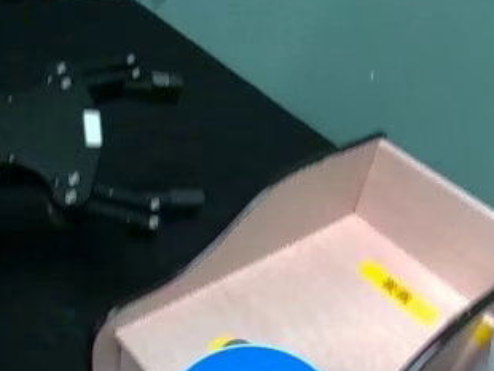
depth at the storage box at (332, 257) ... 35.3 centimetres
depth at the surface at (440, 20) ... 49.9 centimetres
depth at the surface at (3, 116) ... 31.0 centimetres
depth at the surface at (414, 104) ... 54.0 centimetres
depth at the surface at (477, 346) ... 28.0 centimetres
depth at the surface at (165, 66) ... 69.5 centimetres
